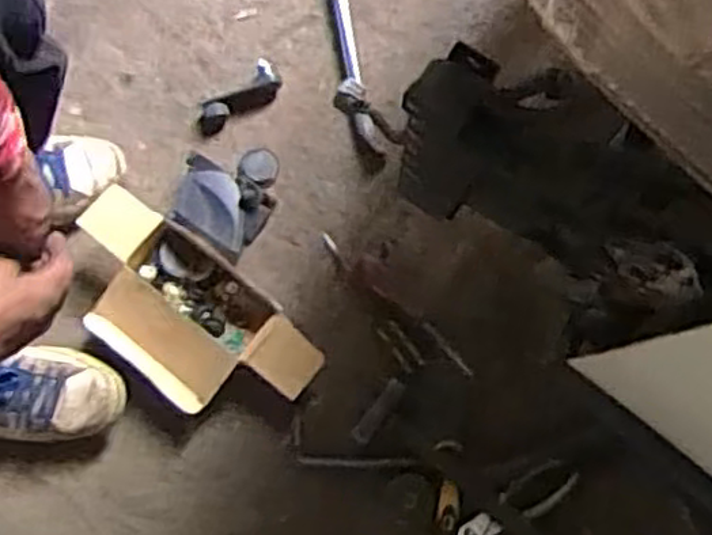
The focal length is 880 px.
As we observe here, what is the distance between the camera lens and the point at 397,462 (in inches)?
39.65

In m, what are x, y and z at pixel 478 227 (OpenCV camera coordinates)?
(0.149, -0.049, 1.072)

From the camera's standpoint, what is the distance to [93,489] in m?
1.007

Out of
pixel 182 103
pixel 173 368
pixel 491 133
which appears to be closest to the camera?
pixel 491 133

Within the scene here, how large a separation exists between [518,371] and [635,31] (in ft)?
2.501

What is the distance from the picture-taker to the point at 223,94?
3.603 ft

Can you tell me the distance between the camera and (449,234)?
1.071 m

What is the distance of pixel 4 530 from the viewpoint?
0.998 meters

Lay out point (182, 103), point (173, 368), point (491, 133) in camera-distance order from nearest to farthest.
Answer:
point (491, 133) < point (173, 368) < point (182, 103)

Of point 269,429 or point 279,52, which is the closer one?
point 269,429

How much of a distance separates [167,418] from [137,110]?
38.5cm

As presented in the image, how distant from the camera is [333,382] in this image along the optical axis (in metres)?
1.032

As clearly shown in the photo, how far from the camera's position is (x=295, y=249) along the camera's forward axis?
1.071m

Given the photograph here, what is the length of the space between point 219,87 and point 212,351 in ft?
1.097

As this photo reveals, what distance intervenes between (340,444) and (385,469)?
0.058m

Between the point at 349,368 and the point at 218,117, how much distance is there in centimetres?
35.3

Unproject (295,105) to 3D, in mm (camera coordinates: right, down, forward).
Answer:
(-76, -205, 1112)

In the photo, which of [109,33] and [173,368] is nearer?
[173,368]

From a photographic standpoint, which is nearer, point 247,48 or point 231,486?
point 231,486

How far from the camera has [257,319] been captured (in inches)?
40.93

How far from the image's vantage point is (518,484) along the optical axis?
994 millimetres

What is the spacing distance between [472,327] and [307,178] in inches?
10.71

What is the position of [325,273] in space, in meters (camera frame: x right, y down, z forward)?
(-0.037, 0.007, 1.065)
